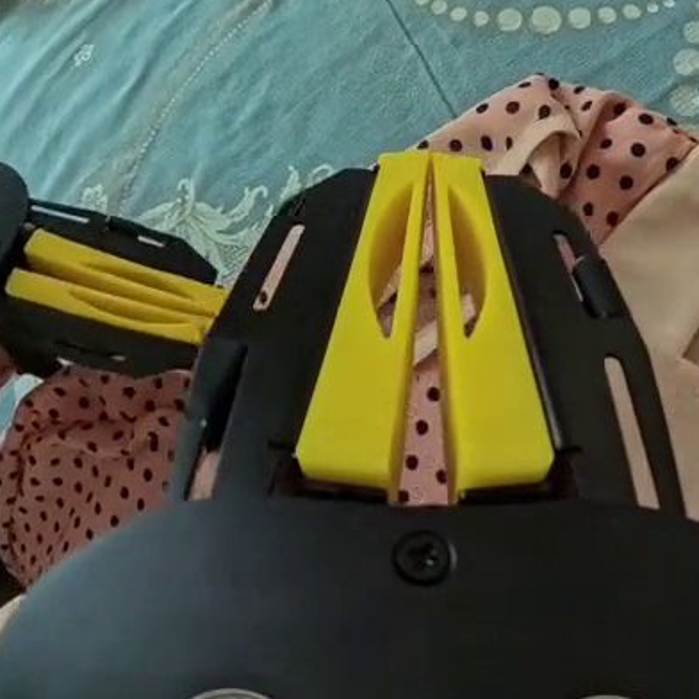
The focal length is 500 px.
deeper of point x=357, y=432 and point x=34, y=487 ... Point x=34, y=487.
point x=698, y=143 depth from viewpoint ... 14 centimeters.
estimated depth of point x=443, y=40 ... 20 centimeters.
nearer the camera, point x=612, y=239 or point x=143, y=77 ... Point x=612, y=239.
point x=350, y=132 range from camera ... 22 centimeters.
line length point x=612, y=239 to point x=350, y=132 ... 13 centimeters.
